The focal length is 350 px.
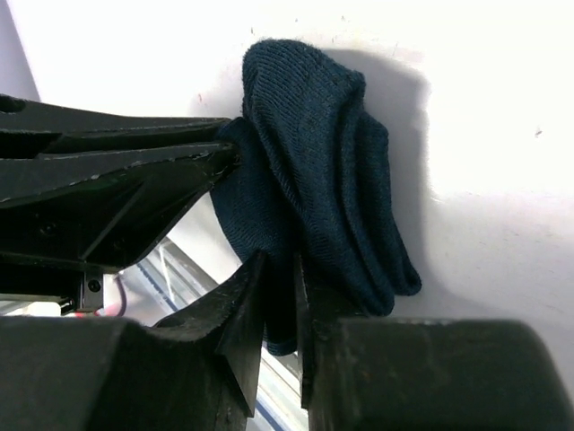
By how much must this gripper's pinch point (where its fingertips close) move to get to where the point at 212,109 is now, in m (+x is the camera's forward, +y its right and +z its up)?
(0.023, -0.035, 0.070)

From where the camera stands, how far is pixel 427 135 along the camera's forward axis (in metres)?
0.09

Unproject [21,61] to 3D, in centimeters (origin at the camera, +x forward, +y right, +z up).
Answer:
(56.8, -44.3, 24.7)

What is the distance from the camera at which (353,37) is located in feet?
0.33

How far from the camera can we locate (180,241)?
27.3cm

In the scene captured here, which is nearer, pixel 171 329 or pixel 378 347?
pixel 378 347

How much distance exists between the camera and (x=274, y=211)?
0.13m

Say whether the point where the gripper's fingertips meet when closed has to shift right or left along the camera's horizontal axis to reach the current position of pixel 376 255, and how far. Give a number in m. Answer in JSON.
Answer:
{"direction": "right", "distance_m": 0.031}

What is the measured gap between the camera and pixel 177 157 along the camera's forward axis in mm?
128

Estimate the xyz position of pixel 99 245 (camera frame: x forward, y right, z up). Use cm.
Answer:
(15.0, -8.4, -1.4)

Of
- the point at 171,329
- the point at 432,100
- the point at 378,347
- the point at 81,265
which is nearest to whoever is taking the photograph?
the point at 378,347

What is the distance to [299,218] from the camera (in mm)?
127

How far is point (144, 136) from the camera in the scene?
0.13 m

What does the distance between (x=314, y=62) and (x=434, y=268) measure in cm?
6.9

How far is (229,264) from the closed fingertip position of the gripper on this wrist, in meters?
0.08

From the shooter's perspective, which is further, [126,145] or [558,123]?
[126,145]

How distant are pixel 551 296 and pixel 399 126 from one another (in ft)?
0.18

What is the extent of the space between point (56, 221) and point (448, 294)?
0.477 ft

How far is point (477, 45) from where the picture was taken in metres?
0.08

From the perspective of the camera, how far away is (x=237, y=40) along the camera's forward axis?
0.461 feet

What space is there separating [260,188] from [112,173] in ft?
0.17

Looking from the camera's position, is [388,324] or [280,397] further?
[280,397]

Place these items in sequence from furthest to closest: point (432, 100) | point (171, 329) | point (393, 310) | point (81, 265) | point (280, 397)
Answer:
point (280, 397) > point (81, 265) > point (393, 310) > point (432, 100) > point (171, 329)

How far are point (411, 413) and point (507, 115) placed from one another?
0.07 m

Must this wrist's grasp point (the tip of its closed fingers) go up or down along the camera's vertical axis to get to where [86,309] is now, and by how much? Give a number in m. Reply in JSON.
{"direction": "down", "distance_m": 0.023}

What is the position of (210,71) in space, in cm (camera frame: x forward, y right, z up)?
(16.2, -3.9, 6.6)

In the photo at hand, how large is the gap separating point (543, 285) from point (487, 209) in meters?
0.02
